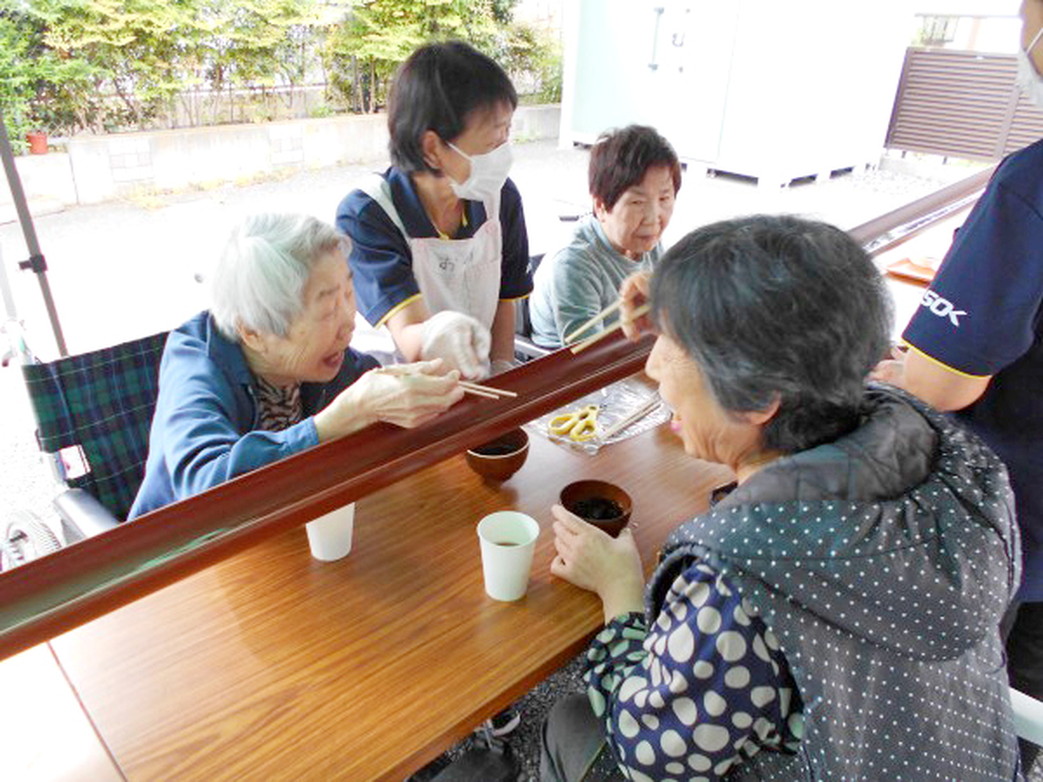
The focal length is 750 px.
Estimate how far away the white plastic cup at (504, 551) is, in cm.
128.0
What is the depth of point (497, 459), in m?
1.602
